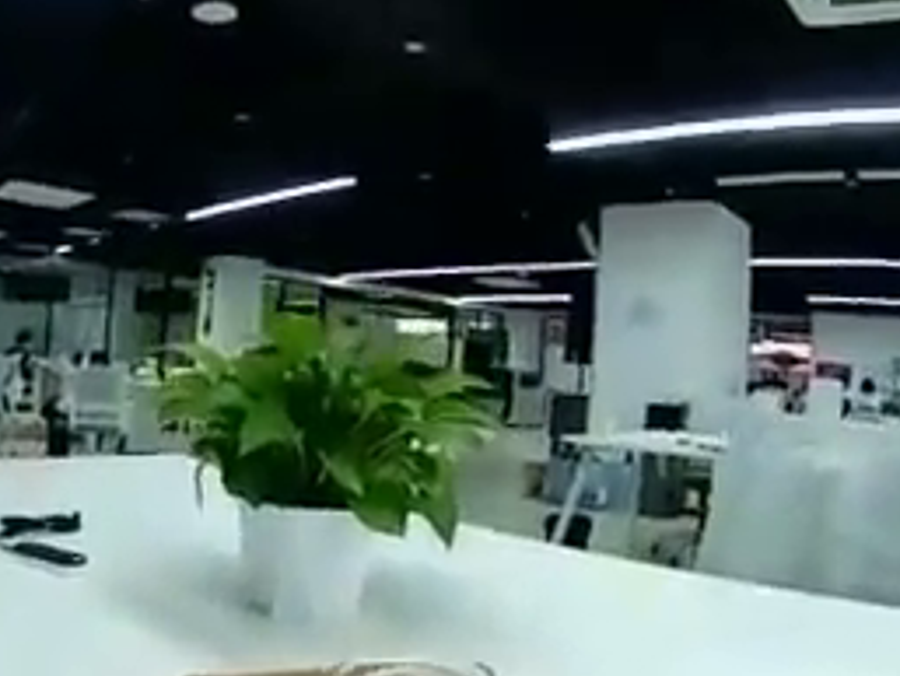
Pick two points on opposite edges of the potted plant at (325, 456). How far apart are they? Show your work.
Actual span ≈ 29.8 cm
Endpoints: (235, 500), (481, 382)
Span in the image = √((481 - 235)² + (500 - 382)²) = 273 px
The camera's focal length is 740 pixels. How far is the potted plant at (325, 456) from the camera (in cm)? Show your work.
Depth = focal length × actual span / span in the image = 740 × 29.8 / 273 = 80.8 cm
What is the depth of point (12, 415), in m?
5.001
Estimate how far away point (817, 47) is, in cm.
262.7
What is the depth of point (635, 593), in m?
0.915
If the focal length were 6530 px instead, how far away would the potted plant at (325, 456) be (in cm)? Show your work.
Depth = focal length × actual span / span in the image = 6530 × 29.8 / 273 = 712.8 cm
